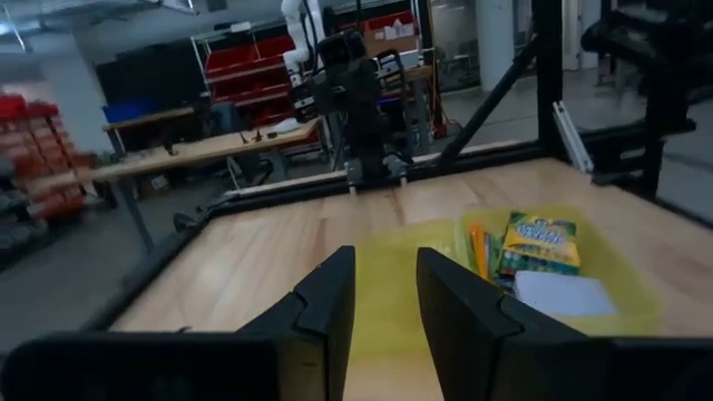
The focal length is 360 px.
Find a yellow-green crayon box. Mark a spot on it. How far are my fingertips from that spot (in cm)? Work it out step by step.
Where the fingertips would meet: pixel (392, 267), depth ≈ 11.0 cm
Yellow-green crayon box: pixel (540, 238), depth ≈ 39.1 cm
Ahead = object depth − fingertip depth = 39.1 − 11.0 = 28.1 cm
Right of the fingertips ≈ 18.8 cm
Down from the fingertips ≈ 1.8 cm
Distance = √(ahead² + right² + down²) = √(28.1² + 18.8² + 1.8²) = 33.9 cm
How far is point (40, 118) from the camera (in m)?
4.16
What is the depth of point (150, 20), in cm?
468.8
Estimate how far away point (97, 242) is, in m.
3.68
